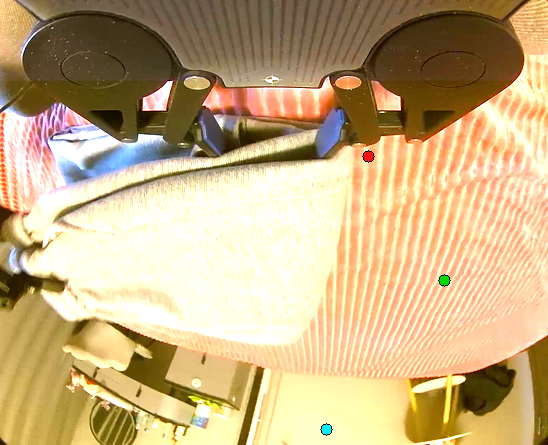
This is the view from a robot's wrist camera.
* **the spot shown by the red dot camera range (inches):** 7.4
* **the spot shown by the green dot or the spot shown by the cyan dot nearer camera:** spot shown by the green dot
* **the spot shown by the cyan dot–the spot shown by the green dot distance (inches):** 66.2
